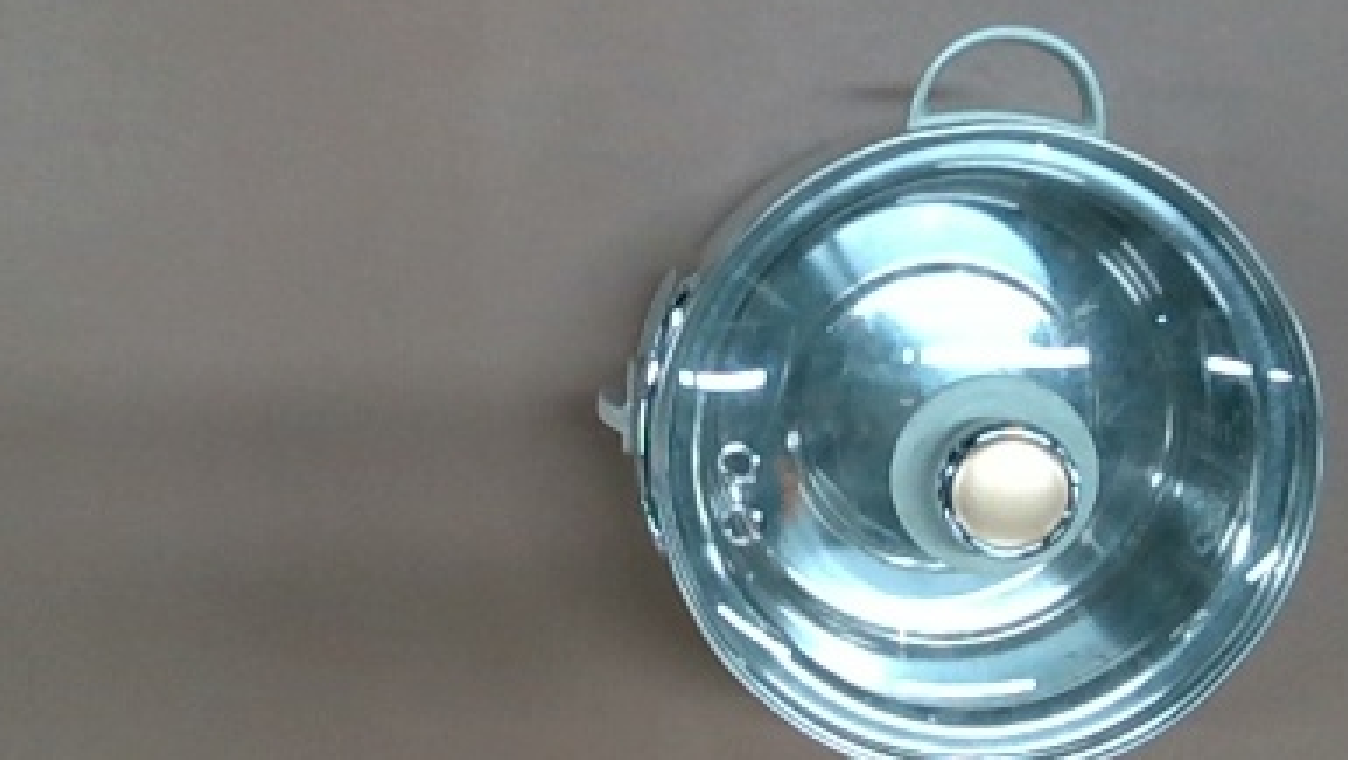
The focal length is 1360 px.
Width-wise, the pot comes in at 242 millimeters.
